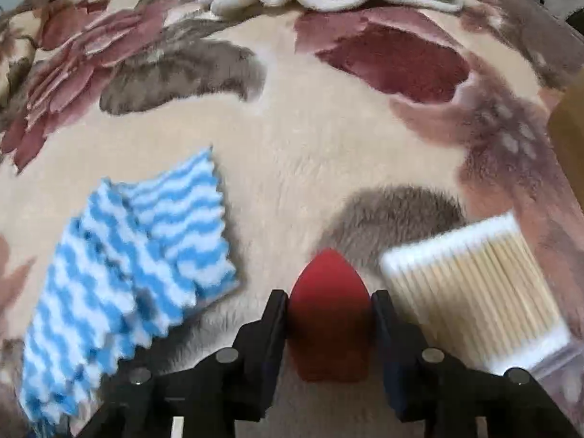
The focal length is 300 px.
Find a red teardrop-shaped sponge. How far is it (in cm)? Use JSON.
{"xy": [331, 326], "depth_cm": 10.1}
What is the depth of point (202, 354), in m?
0.119
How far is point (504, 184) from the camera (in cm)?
15.5
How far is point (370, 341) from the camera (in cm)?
10.4
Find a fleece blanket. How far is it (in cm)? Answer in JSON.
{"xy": [363, 132], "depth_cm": 16.8}
